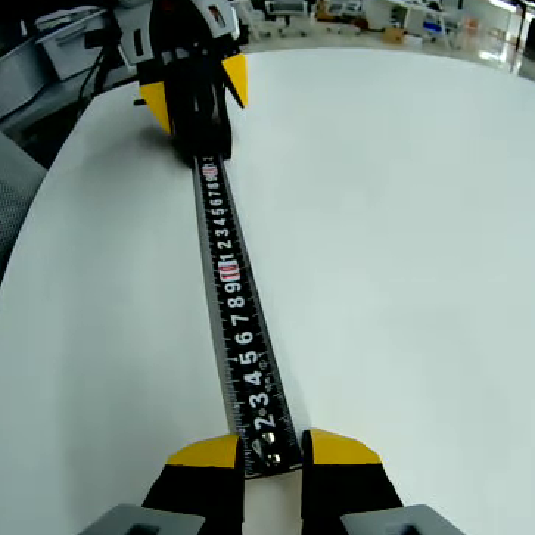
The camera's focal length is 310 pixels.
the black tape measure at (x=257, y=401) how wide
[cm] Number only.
2.5

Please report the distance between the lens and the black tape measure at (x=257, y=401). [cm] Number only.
12.6

